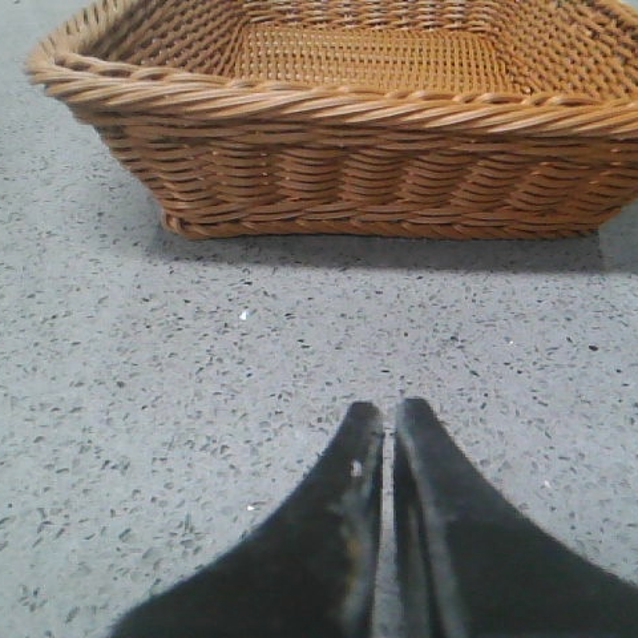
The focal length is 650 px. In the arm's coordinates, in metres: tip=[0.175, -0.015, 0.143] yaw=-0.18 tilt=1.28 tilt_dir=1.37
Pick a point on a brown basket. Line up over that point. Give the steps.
Brown basket: pixel (400, 126)
Going straight down, the gripper lands at: (366, 592)
Offset right in the image ≈ 0.002 m
Offset up in the image ≈ 0.113 m
Image right, in the arm's axes = (cos(yaw), sin(yaw)) = (cos(-0.18), sin(-0.18)) = (0.984, -0.179)
Image up, in the arm's axes = (-sin(yaw), cos(yaw)) = (0.179, 0.984)
Move = offset right × image right + offset up × image up = 0.002 × (0.984, -0.179) + 0.113 × (0.179, 0.984) = (0.022, 0.111) m
New position = tip + move = (0.175, -0.015) + (0.022, 0.111) = (0.197, 0.096) m
Length of the move = √(0.022² + 0.111²) = 0.113 m
Lined up already (within 0.02 m)? 0.113 ≥ 0.02, so no
